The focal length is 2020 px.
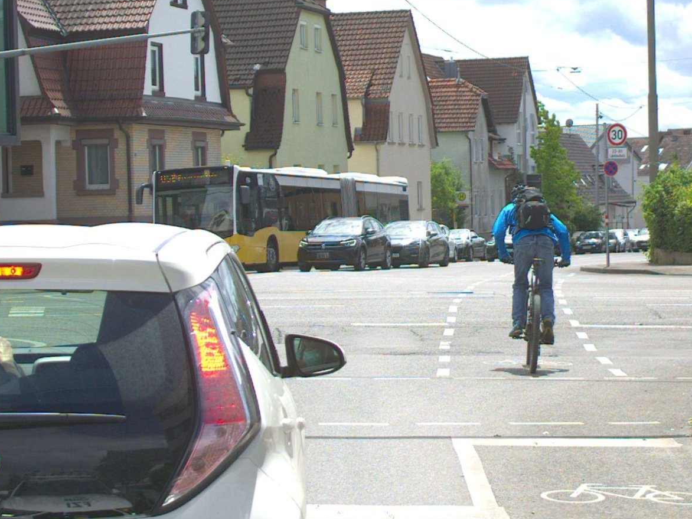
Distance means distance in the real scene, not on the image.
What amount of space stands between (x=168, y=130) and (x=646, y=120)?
17472 mm

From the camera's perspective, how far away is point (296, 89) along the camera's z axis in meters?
75.4

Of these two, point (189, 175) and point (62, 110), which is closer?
point (189, 175)

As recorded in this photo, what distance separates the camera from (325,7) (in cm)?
7813

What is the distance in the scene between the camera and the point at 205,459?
4876 mm

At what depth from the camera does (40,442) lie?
4842mm

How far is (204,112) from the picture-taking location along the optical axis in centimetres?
6517

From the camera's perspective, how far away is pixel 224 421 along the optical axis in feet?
16.4

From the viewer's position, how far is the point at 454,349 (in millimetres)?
22228

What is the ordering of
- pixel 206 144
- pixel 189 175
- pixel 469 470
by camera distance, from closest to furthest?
pixel 469 470 → pixel 189 175 → pixel 206 144

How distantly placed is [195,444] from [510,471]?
7239mm

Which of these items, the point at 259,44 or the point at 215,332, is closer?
the point at 215,332

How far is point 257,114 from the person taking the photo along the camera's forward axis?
75.2m

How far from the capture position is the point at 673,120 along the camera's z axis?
57.5 m

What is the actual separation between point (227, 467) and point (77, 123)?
56773 mm

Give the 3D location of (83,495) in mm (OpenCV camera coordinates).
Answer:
(-625, 557, 4830)

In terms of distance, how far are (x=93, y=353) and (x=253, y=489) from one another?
52 cm

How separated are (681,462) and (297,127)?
62922 millimetres

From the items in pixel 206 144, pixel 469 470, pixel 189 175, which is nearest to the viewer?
pixel 469 470

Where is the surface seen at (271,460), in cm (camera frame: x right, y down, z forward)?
(-18, 49, 500)

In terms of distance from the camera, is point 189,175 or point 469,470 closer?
point 469,470

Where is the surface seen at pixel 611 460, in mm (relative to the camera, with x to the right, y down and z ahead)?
(1641, 1234, 12497)

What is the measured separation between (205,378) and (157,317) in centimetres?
21
